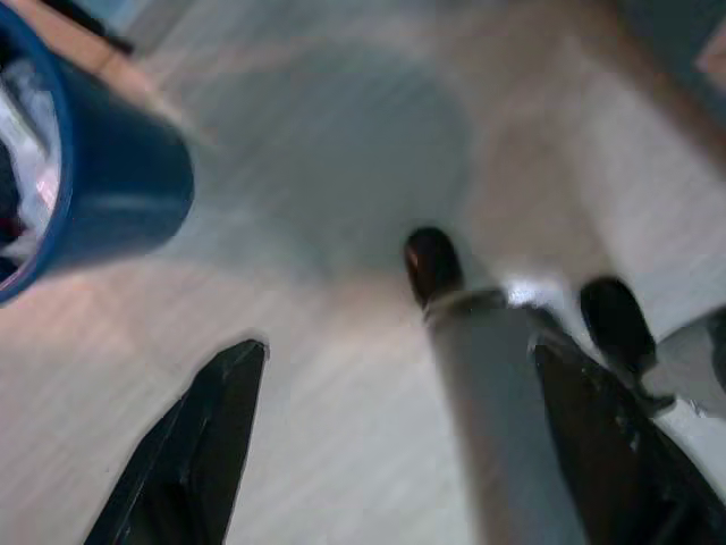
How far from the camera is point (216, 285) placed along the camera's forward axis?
63.0cm

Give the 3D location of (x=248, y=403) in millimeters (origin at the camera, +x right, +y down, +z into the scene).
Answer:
(-25, 28, 99)

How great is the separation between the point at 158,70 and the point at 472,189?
43.2 cm

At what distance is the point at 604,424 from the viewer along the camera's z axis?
0.080 meters

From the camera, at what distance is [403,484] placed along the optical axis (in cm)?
66.4

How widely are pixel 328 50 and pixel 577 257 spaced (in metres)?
0.416

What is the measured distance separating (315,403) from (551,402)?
1.902 ft

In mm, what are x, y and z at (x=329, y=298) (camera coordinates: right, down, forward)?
(-50, 36, 624)

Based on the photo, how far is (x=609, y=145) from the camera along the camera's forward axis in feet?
1.901

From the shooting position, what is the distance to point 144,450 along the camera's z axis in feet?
0.236

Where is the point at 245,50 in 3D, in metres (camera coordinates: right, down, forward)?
(-0.153, -0.278, 0.580)

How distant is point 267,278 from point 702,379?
0.486 m

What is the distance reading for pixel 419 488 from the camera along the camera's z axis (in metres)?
0.664

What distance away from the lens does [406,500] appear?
66.8 centimetres

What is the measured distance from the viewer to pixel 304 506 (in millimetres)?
676

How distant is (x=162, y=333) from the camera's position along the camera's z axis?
0.648 m

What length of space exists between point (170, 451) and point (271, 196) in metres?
0.560

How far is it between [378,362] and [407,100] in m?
0.344
